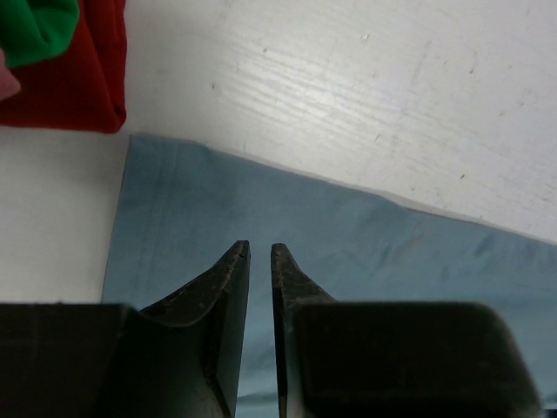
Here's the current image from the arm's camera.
Measure the straight-line distance from pixel (414, 124) to the red tee located at (78, 87).
A. 171 millimeters B. 86 millimeters
A. 171 millimeters
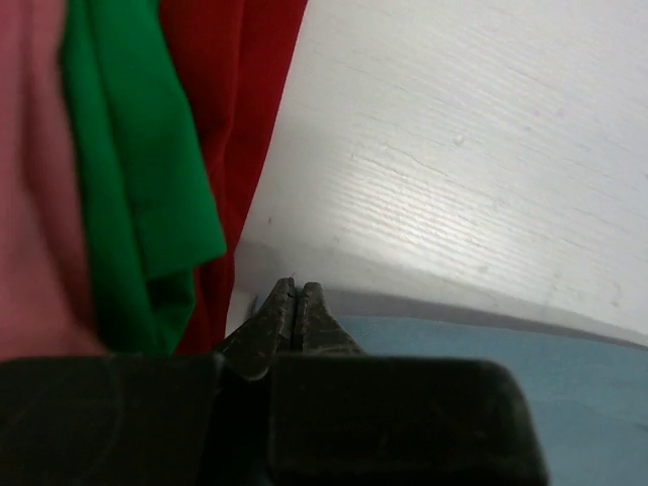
Measure the straight-line distance from the green tee located at (133, 172) to pixel (51, 144).
21 millimeters
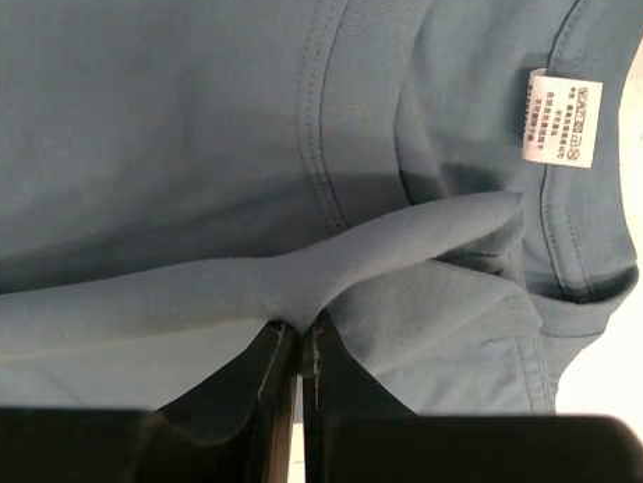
Measure the straight-line distance from the white label located at (561, 116) to the collar located at (353, 81).
A. 35 millimeters B. 62 millimeters
B. 62 millimeters
